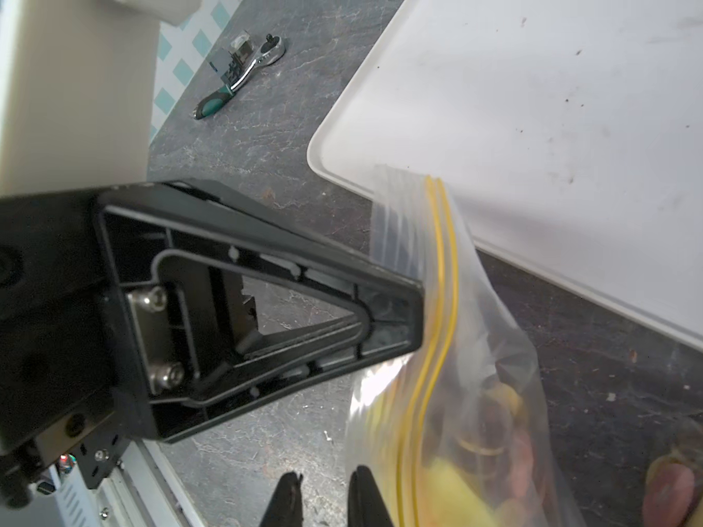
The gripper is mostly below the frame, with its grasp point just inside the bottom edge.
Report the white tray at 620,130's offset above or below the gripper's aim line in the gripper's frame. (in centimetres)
The TCP, moving up or down in the tool frame to center on the white tray at 620,130, needs to go 7.9 centimetres up.
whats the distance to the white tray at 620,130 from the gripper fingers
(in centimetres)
The separation between the fingertips and the white tray at 620,130 measures 28.7 centimetres.
